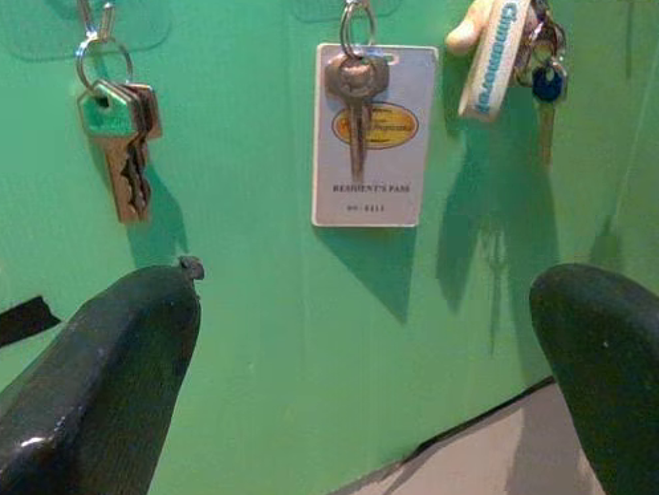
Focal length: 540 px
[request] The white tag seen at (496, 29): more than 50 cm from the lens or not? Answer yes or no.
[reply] No.
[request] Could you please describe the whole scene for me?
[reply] Several sets of keys hang from rings in front of a green surface, and one of them has a white card attached. Another bunch has a pale strap with teal lettering and a key with a dark blue head. Two dark gripper fingers reach in from the lower left and lower right.
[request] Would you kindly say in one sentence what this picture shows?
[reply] The picture shows keys hanging against a green background, with two dark gripper fingers in the foreground.
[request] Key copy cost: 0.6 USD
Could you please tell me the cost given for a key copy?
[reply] The key copy cost is 0.6 USD.
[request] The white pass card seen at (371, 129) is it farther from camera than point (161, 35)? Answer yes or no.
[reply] Yes.
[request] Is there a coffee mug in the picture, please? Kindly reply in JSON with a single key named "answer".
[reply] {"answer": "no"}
